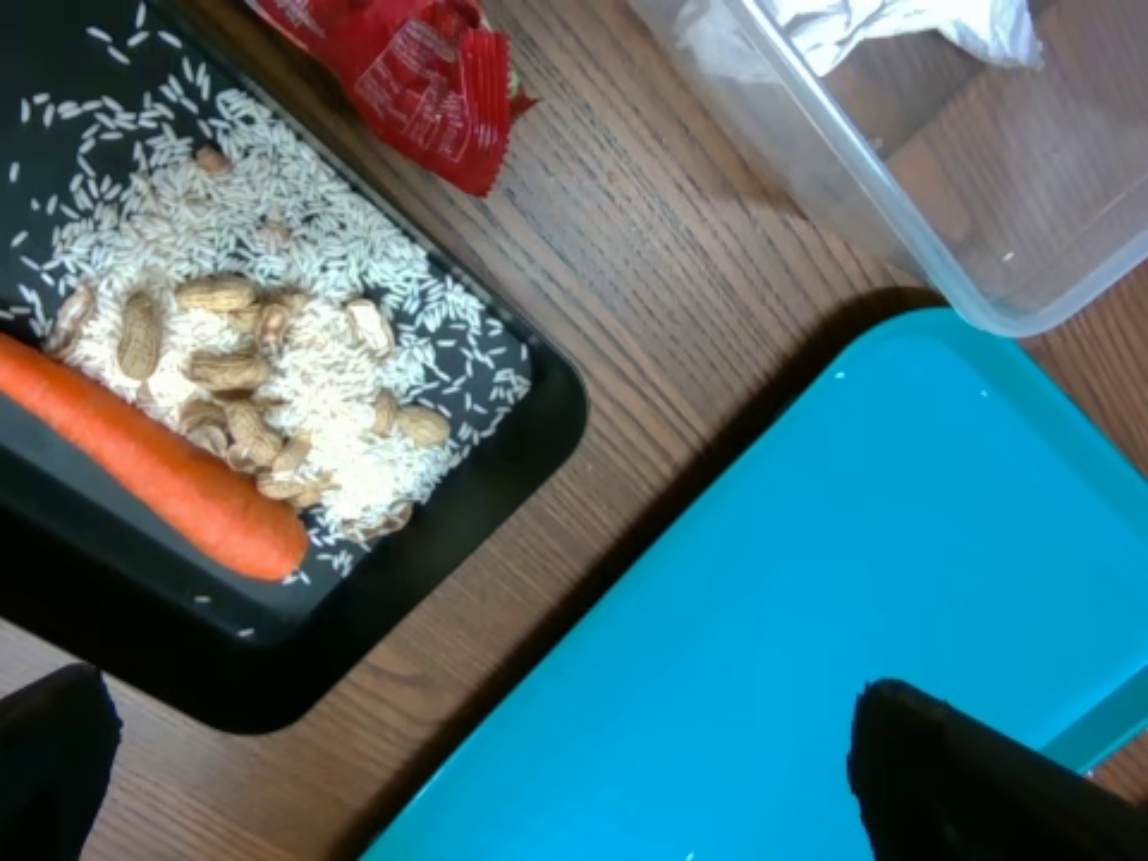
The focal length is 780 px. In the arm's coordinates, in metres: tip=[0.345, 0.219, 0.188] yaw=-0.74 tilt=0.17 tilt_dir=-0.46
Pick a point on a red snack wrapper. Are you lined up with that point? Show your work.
Red snack wrapper: pixel (417, 58)
Going straight down, the gripper lands at: (396, 312)
Offset right in the picture ≈ 0.006 m
Offset up in the picture ≈ 0.078 m
Picture right, in the arm's axes = (cos(yaw), sin(yaw)) = (cos(-0.74), sin(-0.74)) = (0.738, -0.674)
Picture up, in the arm's axes = (-sin(yaw), cos(yaw)) = (0.674, 0.738)
Move = offset right × picture right + offset up × picture up = 0.006 × (0.738, -0.674) + 0.078 × (0.674, 0.738) = (0.057, 0.054) m
Goal = tip + move = (0.345, 0.219) + (0.057, 0.054) = (0.402, 0.273) m
Distance to move = √(0.057² + 0.054²) = 0.079 m
Lined up (within 0.02 m)? 0.079 ≥ 0.02, so no
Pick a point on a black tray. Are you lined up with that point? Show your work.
Black tray: pixel (8, 522)
Going straight down, the gripper lands at: (396, 312)
Offset right in the picture ≈ -0.141 m
Offset up in the picture ≈ -0.071 m
Picture right, in the arm's axes = (cos(yaw), sin(yaw)) = (cos(-0.74), sin(-0.74)) = (0.738, -0.674)
Picture up, in the arm's axes = (-sin(yaw), cos(yaw)) = (0.674, 0.738)
Move = offset right × picture right + offset up × picture up = -0.141 × (0.738, -0.674) + (-0.071) × (0.674, 0.738) = (-0.152, 0.043) m
Goal = tip + move = (0.345, 0.219) + (-0.152, 0.043) = (0.193, 0.262) m
Distance to move = √((-0.152)² + 0.043²) = 0.158 m
Lined up (within 0.02 m)? 0.158 ≥ 0.02, so no
